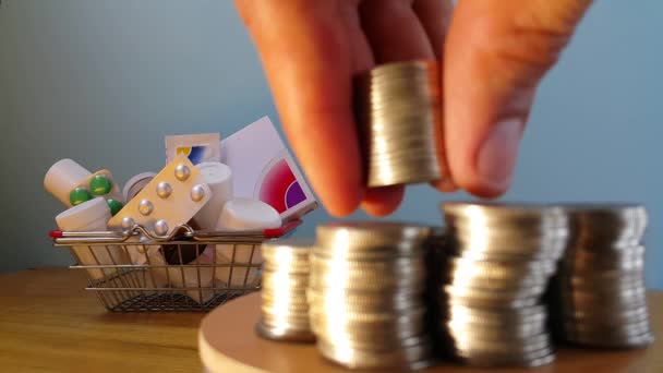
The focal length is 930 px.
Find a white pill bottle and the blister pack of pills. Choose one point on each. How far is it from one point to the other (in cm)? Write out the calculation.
White pill bottle: pixel (242, 253), depth ≈ 53.0 cm
Blister pack of pills: pixel (166, 200), depth ≈ 52.7 cm
Difference in the image plane ≈ 5.3 cm
Depth difference = 53.0 - 52.7 = 0.3 cm
Total distance = √(difference in the image plane² + depth difference²) = √(5.3² + 0.3²) = 5.3 cm
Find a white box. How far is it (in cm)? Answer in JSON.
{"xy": [266, 170], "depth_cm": 57.9}
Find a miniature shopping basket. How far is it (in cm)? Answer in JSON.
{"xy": [168, 266], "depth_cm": 52.0}
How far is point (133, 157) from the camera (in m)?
0.717
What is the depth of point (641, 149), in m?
0.582
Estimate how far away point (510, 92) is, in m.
0.374
